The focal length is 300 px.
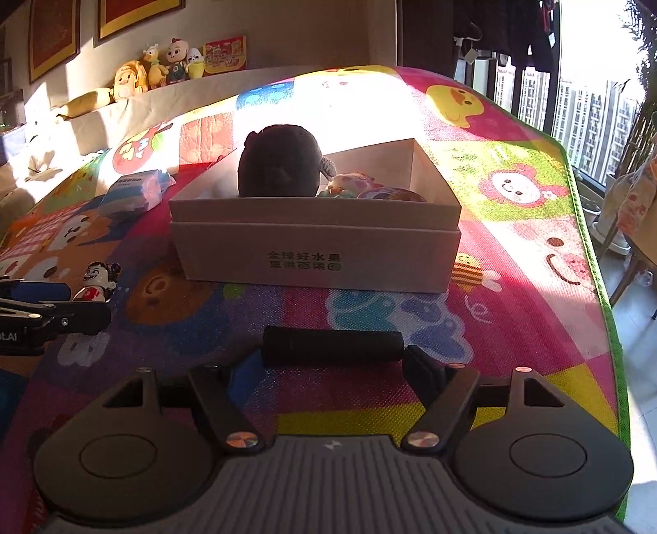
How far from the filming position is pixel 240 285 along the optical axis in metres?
0.22

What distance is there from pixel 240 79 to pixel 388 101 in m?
1.16

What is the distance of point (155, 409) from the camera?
5.9 centimetres

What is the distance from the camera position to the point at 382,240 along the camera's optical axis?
0.19m

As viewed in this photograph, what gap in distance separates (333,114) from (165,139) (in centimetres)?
29.1

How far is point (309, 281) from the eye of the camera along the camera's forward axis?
0.691 ft

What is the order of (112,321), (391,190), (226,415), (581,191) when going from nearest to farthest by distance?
(226,415), (112,321), (391,190), (581,191)

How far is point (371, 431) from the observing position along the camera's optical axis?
0.436 ft

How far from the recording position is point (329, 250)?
195mm

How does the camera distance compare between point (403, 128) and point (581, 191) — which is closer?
point (403, 128)

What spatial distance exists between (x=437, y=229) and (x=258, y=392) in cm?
14.0

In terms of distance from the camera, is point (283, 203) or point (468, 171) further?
point (468, 171)

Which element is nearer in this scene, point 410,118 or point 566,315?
point 566,315

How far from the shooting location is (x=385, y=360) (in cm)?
15.8

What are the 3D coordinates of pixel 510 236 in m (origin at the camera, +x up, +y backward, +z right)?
(0.041, -0.278, 0.184)

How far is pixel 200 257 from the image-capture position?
0.682 ft

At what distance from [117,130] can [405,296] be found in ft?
6.17

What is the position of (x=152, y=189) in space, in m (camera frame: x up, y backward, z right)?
(0.110, -0.328, -0.228)

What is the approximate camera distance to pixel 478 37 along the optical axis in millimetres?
1210

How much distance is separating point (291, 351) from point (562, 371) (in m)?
0.17

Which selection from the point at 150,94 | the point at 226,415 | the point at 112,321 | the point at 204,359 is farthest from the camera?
the point at 150,94

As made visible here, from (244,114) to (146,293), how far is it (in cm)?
34.8

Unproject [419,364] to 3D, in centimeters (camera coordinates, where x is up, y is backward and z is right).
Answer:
(-3.6, -11.7, 3.5)
